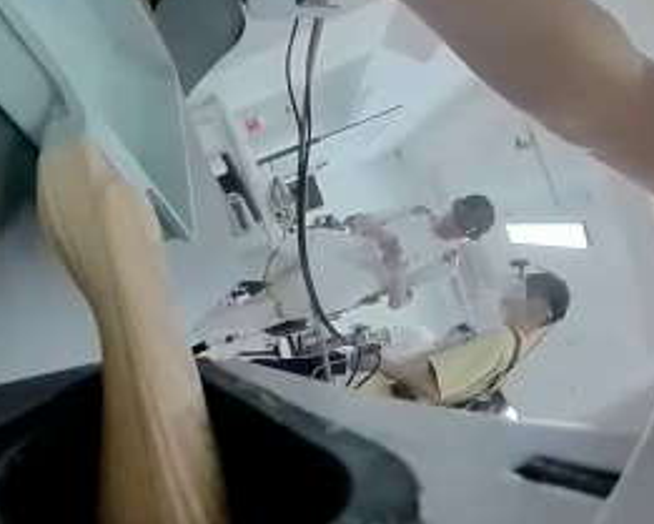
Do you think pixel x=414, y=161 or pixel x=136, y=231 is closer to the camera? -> pixel x=136, y=231
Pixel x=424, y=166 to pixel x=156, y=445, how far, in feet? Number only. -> 14
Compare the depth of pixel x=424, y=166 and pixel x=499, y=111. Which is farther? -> pixel x=424, y=166
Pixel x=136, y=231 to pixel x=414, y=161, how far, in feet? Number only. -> 14
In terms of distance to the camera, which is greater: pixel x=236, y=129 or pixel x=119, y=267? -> pixel x=236, y=129
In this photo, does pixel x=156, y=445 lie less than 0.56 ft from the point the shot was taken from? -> Yep
